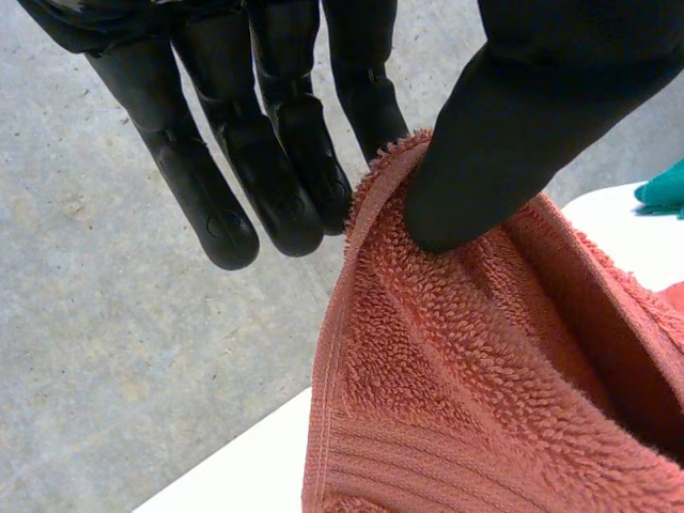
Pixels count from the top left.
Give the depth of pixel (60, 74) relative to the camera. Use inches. 22.2 inches
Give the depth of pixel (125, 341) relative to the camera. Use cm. 58.9 centimeters
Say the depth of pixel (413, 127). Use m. 0.778 meters
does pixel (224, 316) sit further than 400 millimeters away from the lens yep
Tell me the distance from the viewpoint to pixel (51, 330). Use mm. 555 millimeters
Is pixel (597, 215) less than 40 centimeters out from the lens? nope
